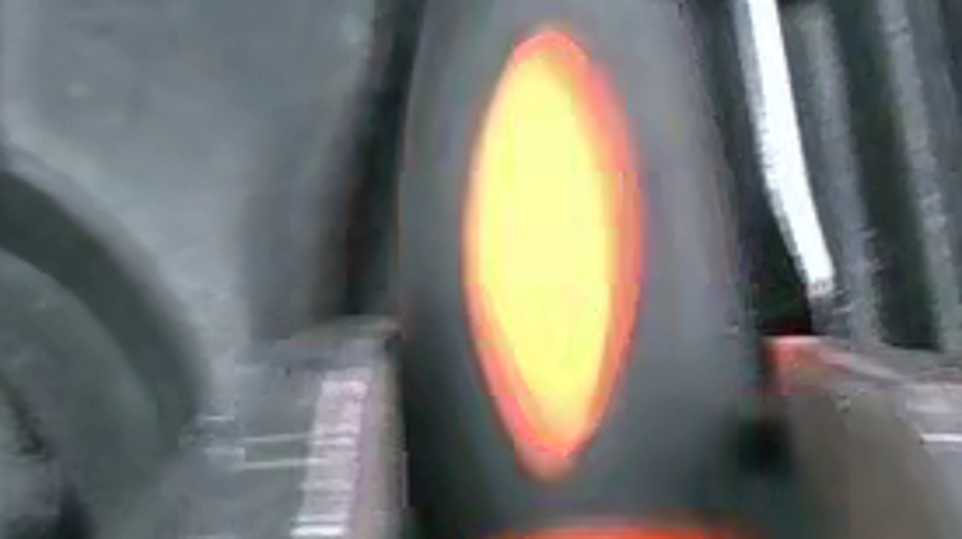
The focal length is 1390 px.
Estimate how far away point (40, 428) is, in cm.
11.0
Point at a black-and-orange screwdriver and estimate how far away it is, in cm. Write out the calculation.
Position in the image: (571, 288)
Edge pixels: (411, 110), (705, 91)
Span in the image = sqrt((705 - 411)**2 + (110 - 91)**2) = 295 px
Physical span ~ 2.4 cm
Distance from the camera = focal length * physical span / span in the image = 1390 * 2.4 / 295 = 11.3 cm
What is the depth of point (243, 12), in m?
0.121
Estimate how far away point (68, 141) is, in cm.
11.3
